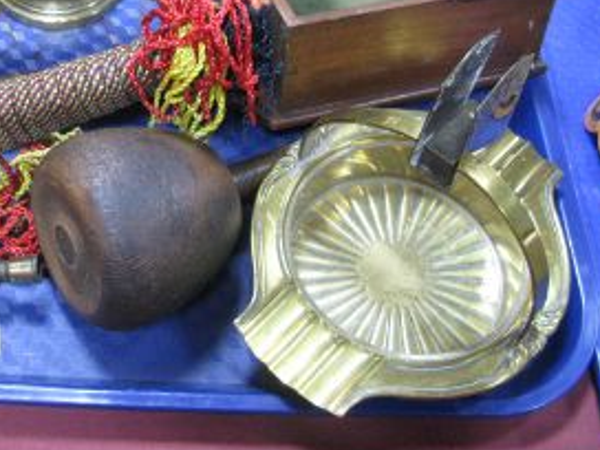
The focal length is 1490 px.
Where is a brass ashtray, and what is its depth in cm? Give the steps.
Pixel: (404, 263)
Endpoints: (254, 281), (563, 245)
Size in the image = sqrt((563 - 254)^2 + (281 - 245)^2) = 311 px
Real size: about 15.1 cm
Depth = focal length * real size / size in the image = 1490 * 15.1 / 311 = 72.3 cm
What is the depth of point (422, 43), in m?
0.765
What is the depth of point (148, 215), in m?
0.670
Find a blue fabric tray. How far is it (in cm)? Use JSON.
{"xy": [49, 327], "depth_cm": 74.5}
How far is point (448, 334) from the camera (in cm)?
71.1
